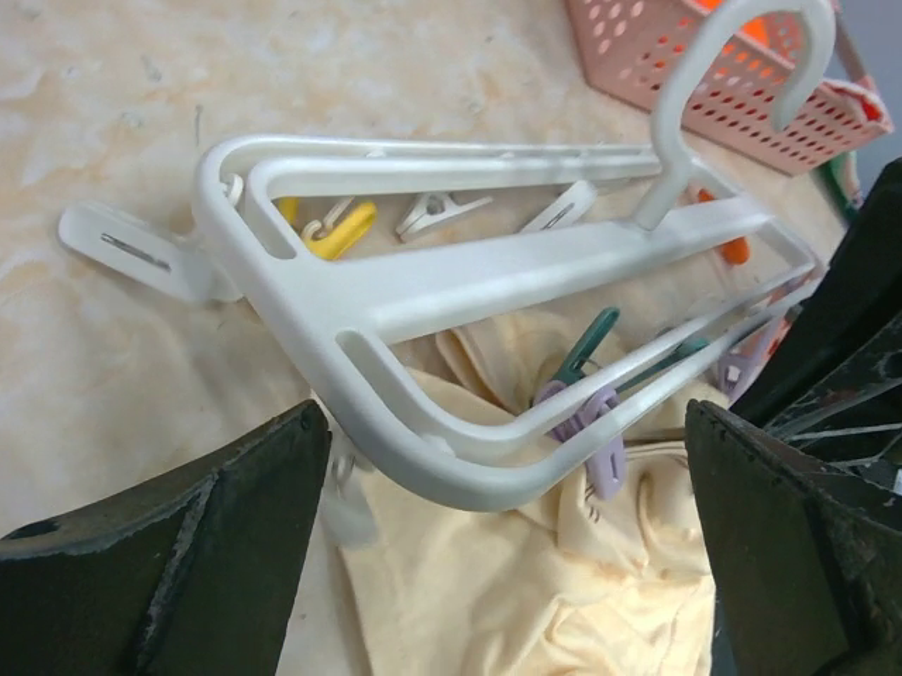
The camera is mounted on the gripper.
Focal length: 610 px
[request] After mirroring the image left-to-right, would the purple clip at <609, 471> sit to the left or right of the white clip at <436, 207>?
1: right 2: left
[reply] 2
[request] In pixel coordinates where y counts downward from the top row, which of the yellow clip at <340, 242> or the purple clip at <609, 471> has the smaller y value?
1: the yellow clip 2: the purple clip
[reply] 1
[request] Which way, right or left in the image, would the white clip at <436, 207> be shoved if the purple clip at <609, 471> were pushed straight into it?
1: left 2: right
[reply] 1
